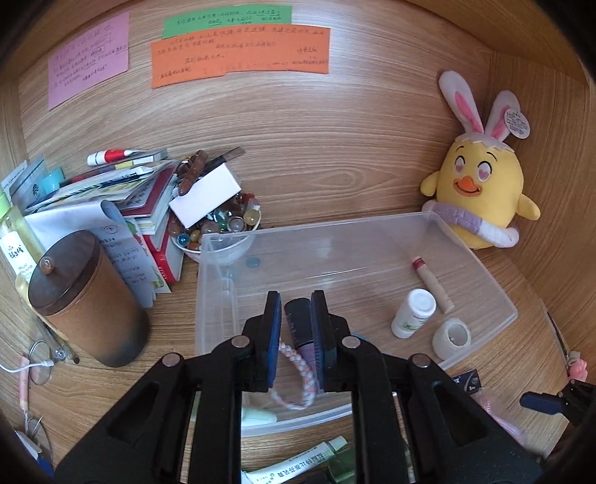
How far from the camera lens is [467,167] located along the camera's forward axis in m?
0.248

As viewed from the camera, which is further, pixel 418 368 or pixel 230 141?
pixel 230 141

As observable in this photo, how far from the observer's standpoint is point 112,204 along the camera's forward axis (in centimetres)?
13.6

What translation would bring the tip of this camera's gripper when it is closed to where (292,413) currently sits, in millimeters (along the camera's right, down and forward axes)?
(-4, 104, 16)

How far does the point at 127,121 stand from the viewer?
0.631 feet

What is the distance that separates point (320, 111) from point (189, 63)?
0.566 ft

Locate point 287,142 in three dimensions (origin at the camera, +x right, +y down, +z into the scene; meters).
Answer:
(-0.014, -0.125, 0.271)

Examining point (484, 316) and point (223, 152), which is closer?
point (484, 316)

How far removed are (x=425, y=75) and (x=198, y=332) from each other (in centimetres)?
40.2

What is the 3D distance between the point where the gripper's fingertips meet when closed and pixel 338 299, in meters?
0.119

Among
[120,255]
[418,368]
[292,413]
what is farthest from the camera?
[120,255]

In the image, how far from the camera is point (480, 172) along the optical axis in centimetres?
22.9

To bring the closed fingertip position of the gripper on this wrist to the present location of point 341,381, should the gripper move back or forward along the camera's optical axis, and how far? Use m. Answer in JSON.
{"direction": "back", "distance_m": 0.064}

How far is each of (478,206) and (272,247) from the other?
0.274 metres

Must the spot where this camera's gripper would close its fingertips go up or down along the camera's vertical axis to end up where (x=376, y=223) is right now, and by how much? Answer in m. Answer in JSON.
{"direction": "up", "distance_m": 0.052}

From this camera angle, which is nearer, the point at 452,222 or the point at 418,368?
the point at 418,368

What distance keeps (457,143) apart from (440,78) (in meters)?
0.107

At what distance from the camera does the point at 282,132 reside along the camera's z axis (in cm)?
26.2

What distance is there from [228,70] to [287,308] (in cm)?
25.9

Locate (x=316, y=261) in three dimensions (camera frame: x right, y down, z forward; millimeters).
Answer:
(19, 21, 243)

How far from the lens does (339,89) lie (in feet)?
0.779

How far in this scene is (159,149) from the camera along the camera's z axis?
23.0 cm

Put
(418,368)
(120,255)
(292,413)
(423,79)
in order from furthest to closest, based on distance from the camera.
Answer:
(423,79), (120,255), (292,413), (418,368)

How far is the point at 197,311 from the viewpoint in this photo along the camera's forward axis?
135mm

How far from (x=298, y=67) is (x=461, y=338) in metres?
0.341

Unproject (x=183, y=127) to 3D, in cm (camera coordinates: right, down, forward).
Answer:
(-13.7, -13.5, 22.5)

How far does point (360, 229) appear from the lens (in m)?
0.226
